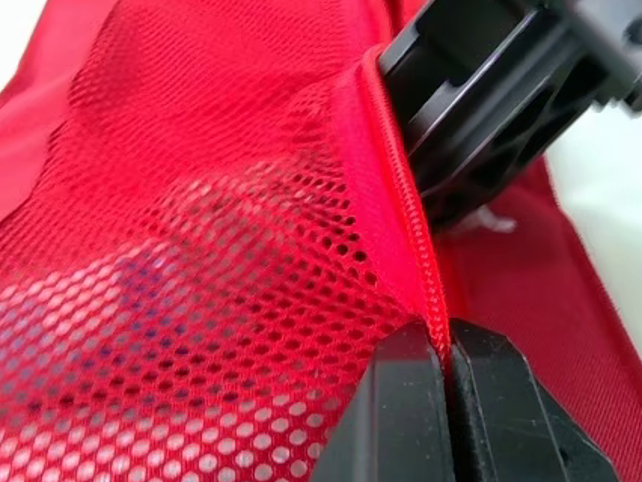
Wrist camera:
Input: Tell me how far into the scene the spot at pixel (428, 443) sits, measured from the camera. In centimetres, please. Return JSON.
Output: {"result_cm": 6.0}
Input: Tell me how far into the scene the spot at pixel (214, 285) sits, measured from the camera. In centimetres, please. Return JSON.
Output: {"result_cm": 12.6}
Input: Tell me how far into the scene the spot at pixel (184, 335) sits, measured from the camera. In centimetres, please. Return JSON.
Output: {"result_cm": 12.0}
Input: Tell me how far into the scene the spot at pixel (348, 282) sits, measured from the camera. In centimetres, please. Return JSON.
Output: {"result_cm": 11.7}
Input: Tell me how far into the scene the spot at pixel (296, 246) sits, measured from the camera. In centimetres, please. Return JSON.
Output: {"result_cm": 12.5}
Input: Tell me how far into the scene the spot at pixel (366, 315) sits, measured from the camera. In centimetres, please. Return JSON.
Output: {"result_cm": 10.8}
